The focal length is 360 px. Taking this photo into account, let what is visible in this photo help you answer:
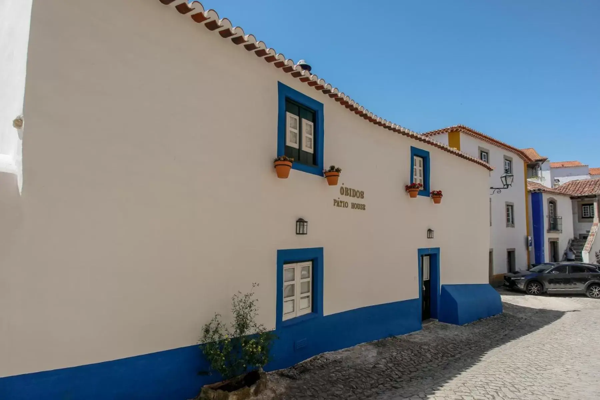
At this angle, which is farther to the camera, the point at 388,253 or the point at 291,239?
the point at 388,253

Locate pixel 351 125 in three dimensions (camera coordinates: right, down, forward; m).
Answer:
(1.16, -1.66, 7.99)

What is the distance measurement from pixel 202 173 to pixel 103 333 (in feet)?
7.55

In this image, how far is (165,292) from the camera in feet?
15.0

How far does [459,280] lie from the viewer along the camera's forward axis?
11.5m

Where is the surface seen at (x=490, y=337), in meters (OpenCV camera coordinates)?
(5.18, 3.74, 9.70)

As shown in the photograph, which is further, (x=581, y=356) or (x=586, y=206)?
(x=586, y=206)

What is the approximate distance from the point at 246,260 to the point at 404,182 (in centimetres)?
552

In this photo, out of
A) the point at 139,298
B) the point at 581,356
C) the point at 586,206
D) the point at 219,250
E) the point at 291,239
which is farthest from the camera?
the point at 586,206

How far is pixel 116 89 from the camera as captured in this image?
4.27 metres

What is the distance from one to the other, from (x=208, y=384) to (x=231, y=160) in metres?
3.16

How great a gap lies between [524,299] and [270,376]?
14510 millimetres

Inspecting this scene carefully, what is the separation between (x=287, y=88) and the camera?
255 inches

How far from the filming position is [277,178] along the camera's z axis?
20.2 feet

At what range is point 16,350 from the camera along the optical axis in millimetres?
3467

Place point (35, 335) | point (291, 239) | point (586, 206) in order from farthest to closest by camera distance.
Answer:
point (586, 206)
point (291, 239)
point (35, 335)

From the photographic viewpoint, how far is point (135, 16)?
14.7ft

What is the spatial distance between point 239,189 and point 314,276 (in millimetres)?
2413

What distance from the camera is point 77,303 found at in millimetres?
3844

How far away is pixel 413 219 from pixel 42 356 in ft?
27.8

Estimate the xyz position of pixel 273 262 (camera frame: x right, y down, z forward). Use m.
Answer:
(-0.44, 1.05, 6.04)

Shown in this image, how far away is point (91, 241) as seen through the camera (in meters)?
3.97
